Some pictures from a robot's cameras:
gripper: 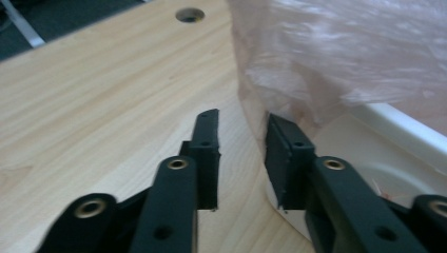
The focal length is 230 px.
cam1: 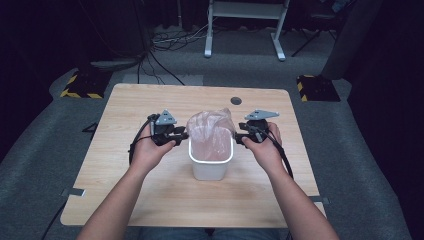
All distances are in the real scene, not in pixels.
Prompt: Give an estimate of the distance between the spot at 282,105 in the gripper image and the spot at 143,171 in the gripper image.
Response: 166 mm

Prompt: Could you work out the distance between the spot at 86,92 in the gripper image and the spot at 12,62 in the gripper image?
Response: 125 mm

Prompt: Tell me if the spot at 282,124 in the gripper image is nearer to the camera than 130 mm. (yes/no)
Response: Yes

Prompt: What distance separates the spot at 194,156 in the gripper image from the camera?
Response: 80 mm

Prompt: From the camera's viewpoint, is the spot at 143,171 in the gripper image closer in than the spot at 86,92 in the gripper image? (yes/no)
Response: Yes

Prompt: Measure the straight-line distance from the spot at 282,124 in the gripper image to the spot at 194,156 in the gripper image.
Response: 39 mm

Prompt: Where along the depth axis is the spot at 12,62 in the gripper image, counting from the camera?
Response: 302 mm

